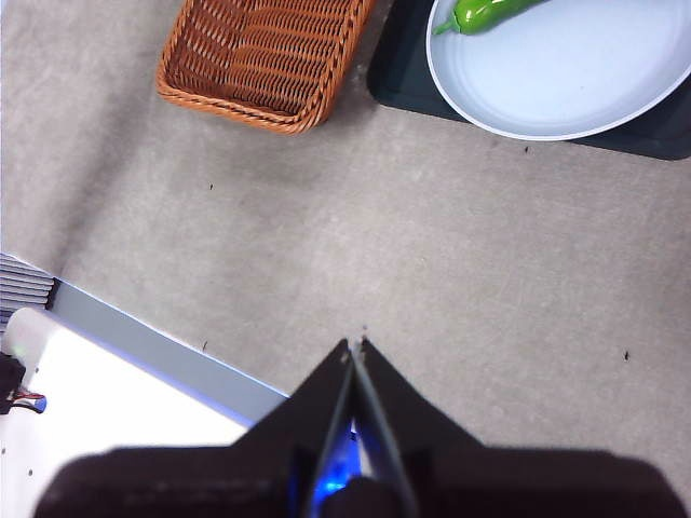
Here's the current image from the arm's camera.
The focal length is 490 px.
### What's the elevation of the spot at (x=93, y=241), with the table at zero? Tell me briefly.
Its height is 0.0 centimetres.

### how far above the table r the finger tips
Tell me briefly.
The tips are 26.4 centimetres up.

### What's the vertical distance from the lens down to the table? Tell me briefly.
The camera is at 38.2 centimetres.

